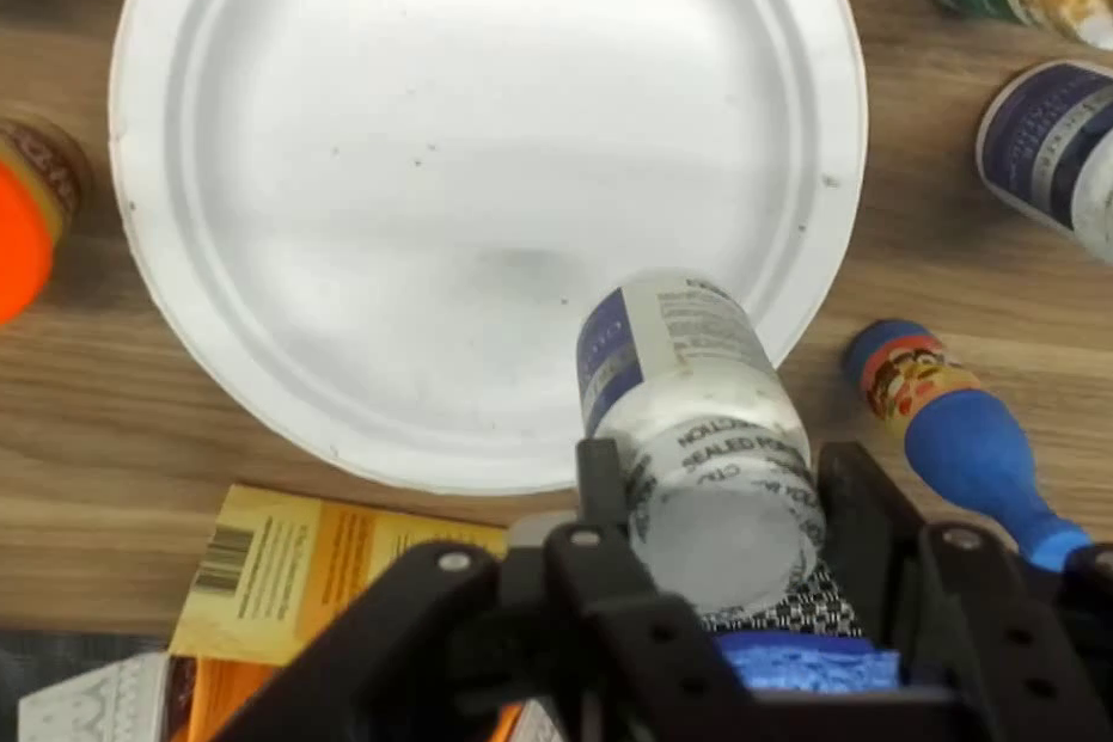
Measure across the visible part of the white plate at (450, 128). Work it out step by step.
Actual span ≈ 21.8 cm
Edge pixels: (126, 218), (852, 218)
Apparent span = 852 − 126 = 726 px
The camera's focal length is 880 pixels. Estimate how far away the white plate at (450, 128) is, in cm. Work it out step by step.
Depth = focal length × actual span ÷ apparent span = 880 × 21.8 ÷ 726 = 26.4 cm
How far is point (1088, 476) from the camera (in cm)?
35.9
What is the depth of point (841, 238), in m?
0.277
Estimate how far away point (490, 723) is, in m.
0.120
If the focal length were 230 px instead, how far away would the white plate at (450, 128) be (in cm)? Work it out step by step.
Depth = focal length × actual span ÷ apparent span = 230 × 21.8 ÷ 726 = 6.9 cm
